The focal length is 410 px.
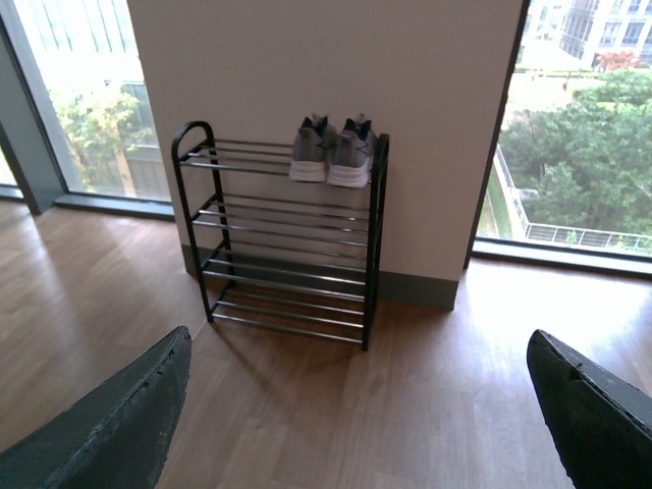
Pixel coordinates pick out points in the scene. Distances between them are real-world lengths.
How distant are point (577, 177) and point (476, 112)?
1.985 feet

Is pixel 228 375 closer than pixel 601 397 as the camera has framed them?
No

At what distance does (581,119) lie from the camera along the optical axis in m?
1.211

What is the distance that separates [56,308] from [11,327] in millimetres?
130

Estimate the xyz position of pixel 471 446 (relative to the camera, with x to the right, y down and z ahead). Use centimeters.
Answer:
(31.7, 43.2, 88.0)

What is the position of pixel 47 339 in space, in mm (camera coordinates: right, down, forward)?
(-857, 279, 1234)

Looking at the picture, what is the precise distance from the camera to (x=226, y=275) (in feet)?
4.335

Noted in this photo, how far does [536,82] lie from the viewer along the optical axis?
1.180 metres

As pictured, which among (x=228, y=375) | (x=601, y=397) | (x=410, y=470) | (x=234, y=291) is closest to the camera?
(x=601, y=397)

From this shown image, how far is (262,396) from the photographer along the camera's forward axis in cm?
100.0

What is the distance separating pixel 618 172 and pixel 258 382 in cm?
126.4

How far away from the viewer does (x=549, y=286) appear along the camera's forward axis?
1318mm

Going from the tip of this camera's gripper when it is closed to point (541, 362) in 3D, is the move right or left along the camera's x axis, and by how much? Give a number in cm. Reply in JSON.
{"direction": "right", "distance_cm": 4.2}

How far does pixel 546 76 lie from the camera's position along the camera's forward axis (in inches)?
45.86

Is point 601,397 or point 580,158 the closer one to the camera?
point 601,397

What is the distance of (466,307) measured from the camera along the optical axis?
4.062 feet

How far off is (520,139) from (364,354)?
33.02 inches

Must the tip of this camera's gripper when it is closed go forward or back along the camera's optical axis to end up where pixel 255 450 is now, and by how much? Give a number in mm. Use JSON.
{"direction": "forward", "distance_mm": 790}

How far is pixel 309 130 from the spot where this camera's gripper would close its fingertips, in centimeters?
81.4

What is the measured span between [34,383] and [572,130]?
1723 millimetres

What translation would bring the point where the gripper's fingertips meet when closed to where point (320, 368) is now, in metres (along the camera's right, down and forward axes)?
(-0.023, 0.289, 0.961)

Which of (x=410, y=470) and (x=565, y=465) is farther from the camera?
(x=410, y=470)

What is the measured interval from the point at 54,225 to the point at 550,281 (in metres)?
2.034

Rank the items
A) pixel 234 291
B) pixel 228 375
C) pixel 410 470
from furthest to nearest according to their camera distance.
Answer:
pixel 234 291, pixel 228 375, pixel 410 470

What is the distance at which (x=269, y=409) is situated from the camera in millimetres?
971

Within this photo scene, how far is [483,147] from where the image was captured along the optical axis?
3.186 feet

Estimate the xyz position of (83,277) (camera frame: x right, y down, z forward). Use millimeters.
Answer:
(-897, 105, 1485)
